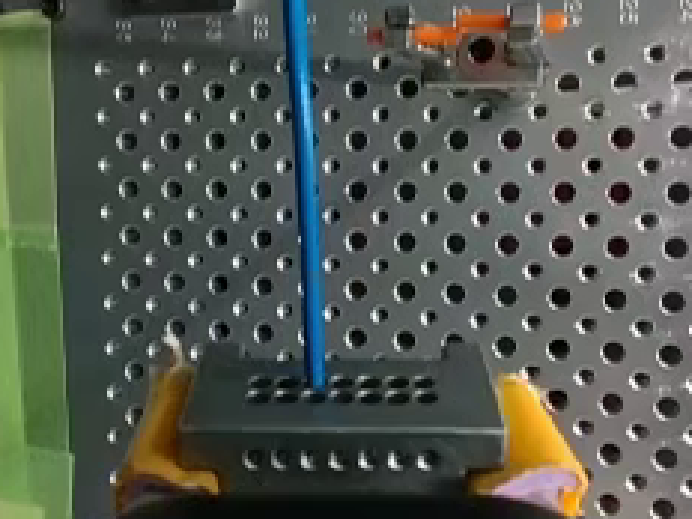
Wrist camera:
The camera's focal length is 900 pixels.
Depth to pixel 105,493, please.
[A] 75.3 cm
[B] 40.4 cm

B

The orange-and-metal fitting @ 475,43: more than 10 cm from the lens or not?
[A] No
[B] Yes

B

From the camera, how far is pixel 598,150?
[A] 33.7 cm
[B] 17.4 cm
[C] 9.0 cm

A

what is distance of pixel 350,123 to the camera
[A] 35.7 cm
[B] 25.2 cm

A

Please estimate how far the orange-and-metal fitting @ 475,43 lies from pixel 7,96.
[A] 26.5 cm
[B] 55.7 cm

A

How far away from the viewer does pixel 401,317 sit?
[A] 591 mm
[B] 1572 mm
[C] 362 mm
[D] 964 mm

C

